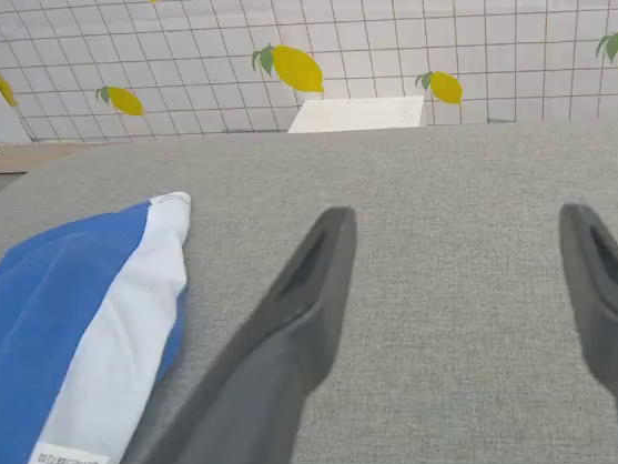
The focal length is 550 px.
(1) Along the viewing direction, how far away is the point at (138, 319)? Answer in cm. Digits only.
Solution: 27.6
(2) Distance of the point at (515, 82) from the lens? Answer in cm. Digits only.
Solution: 86.5
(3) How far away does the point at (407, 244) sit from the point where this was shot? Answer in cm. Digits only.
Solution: 32.1
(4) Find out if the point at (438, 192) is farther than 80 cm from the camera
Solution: Nope.
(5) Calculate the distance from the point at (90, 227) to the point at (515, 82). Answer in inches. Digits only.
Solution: 29.0
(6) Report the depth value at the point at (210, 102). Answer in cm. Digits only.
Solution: 104.5
